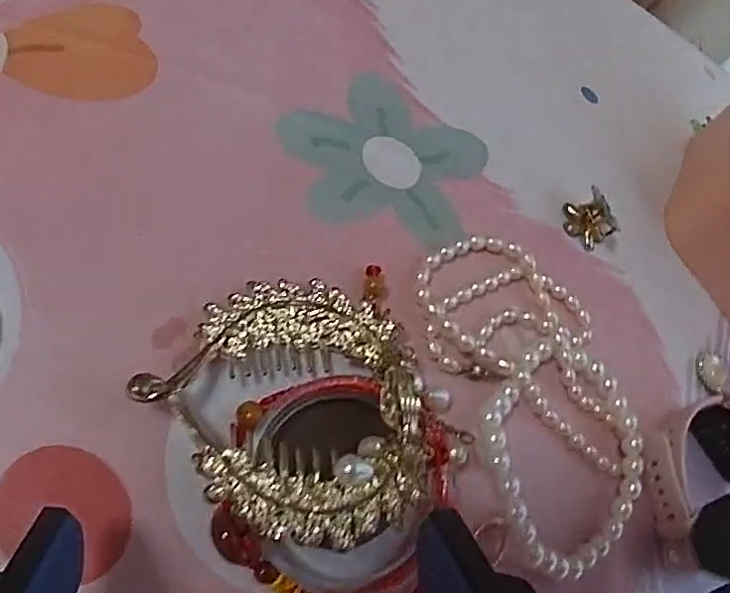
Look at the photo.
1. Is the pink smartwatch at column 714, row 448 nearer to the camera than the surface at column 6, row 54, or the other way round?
surface at column 6, row 54
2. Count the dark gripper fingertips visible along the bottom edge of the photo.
Two fingertips
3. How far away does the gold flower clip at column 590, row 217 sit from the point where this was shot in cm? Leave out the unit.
23.1
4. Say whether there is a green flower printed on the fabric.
Yes, a green flower with a white center is printed on the fabric.
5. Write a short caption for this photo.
Pearl strands, a gold hair clip and other accessories lie on a pink and white patterned cloth.
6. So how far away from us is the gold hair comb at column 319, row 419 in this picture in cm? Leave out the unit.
15.8
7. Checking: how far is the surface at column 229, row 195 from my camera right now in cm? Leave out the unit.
17.8
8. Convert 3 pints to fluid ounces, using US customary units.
Three US pints equal 48 US fluid ounces.
